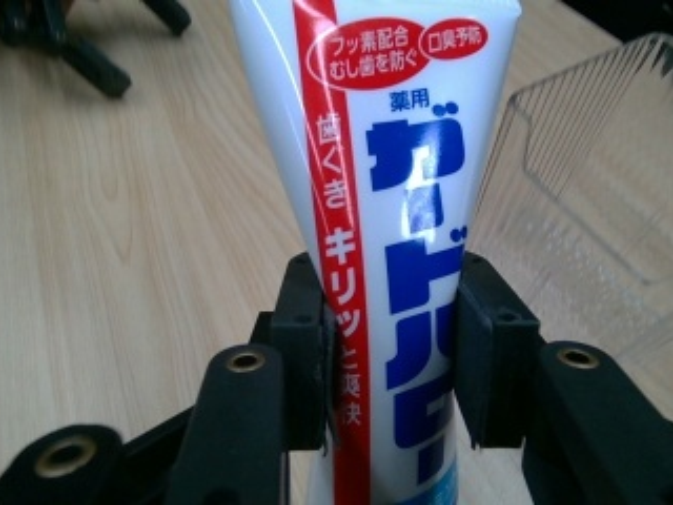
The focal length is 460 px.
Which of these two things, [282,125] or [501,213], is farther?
[501,213]

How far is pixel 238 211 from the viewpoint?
277 millimetres

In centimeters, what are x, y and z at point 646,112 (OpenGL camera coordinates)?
(15.6, 7.0, -22.4)

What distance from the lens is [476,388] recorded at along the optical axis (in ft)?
0.25

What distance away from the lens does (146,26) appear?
400 mm

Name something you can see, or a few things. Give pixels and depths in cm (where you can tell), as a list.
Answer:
- clear box [640,190]
- white toothpaste tube [381,211]: 7.4 cm

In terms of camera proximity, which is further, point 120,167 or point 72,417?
point 120,167

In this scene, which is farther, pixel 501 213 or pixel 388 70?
pixel 501 213

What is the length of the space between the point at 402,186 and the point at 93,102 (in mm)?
333

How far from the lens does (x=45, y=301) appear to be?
0.23 m

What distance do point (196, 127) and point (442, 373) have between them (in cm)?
28.7

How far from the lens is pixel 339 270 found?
0.08 meters

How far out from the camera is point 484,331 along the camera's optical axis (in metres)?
0.07

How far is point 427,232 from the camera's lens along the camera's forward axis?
76 mm

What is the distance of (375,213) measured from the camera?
0.244ft

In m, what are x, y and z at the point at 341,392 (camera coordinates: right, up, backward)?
(0.001, -0.026, -0.085)

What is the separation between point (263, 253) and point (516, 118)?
14.8 cm

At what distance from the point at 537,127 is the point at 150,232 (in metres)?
0.21
